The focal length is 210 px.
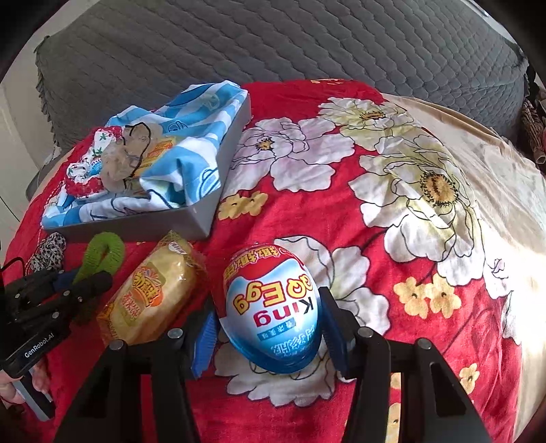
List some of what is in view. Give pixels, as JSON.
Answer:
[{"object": "grey quilted backrest", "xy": [273, 44]}]

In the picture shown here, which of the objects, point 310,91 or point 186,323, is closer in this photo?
point 186,323

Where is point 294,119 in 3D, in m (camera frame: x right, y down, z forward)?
(0.030, -0.156, 0.241)

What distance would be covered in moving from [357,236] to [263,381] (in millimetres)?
108

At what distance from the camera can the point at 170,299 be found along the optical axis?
11.0cm

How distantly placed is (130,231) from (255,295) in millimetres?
137

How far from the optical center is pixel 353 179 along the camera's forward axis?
164 millimetres

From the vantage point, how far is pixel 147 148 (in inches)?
6.23

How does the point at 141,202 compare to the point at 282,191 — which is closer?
the point at 141,202

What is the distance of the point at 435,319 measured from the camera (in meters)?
0.091

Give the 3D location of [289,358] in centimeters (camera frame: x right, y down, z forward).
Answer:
(0.7, 5.1, 7.8)

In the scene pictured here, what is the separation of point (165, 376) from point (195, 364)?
0.048ft

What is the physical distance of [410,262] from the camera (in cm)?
11.5

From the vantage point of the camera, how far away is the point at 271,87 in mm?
322

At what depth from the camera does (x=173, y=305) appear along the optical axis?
11.1 cm

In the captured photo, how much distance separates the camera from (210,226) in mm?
157

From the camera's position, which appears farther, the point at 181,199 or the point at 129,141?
the point at 129,141

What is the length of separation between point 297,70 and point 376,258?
1.701ft
